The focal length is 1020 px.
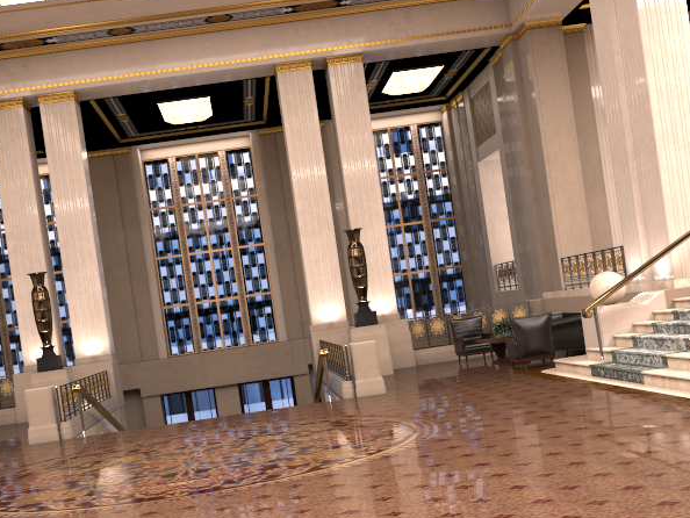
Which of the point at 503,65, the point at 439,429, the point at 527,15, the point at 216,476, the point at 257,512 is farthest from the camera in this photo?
the point at 503,65

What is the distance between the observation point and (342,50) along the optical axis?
20.7m

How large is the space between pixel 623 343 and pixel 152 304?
15.6 meters

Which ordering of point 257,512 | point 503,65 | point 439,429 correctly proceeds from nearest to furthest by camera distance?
point 257,512
point 439,429
point 503,65

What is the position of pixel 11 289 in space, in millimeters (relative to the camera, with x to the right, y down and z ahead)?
(-8982, 820, 27101)

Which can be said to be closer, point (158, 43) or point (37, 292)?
point (37, 292)

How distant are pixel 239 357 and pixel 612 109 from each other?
1346cm

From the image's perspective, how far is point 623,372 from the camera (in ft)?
40.8

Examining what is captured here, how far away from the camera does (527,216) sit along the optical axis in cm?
2144

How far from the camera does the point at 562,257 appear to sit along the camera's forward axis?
20265mm

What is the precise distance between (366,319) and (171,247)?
394 inches

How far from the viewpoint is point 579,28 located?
2130 cm

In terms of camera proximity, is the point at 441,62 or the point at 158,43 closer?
the point at 158,43

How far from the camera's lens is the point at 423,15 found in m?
20.9

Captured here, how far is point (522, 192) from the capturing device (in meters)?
21.6

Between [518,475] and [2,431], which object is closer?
[518,475]

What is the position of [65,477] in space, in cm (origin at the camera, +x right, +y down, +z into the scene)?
(-291, 228, 1042)

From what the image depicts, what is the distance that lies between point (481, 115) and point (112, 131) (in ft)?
29.6

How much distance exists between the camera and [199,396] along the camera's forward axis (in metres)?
26.9

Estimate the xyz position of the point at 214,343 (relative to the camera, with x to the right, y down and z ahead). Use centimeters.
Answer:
(-354, 228, 2752)

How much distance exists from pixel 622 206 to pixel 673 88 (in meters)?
2.14

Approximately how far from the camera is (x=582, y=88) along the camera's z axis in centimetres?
2125

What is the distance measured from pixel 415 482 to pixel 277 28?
1461 centimetres
